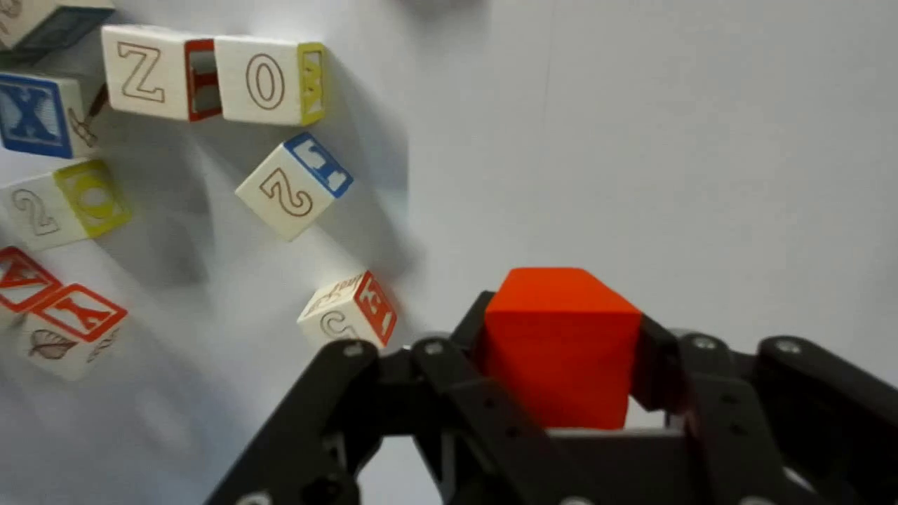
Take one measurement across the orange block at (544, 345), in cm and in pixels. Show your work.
Physical span ~ 4.1 cm
Edges: (485, 336), (633, 359)
Span in pixels = sqrt((633 - 485)**2 + (359 - 336)**2) = 150 px
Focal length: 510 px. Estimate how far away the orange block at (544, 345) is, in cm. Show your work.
Distance = focal length * physical span / span in pixels = 510 * 4.1 / 150 = 13.9 cm
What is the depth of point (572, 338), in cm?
13.8
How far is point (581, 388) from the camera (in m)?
0.142
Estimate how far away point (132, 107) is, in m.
0.198
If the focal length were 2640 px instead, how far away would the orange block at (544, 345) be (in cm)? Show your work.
Distance = focal length * physical span / span in pixels = 2640 * 4.1 / 150 = 72.2 cm
